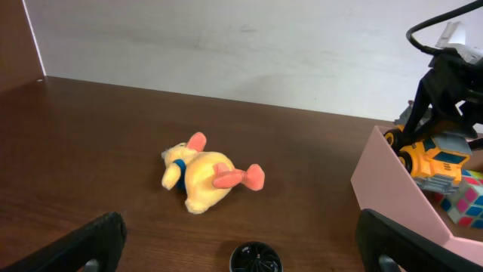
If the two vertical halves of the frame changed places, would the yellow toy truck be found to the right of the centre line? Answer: no
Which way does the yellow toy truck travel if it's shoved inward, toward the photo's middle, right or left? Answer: left
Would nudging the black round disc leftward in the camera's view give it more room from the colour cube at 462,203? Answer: yes
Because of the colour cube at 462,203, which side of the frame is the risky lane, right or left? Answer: right
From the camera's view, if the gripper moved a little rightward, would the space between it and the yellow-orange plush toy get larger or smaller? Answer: larger
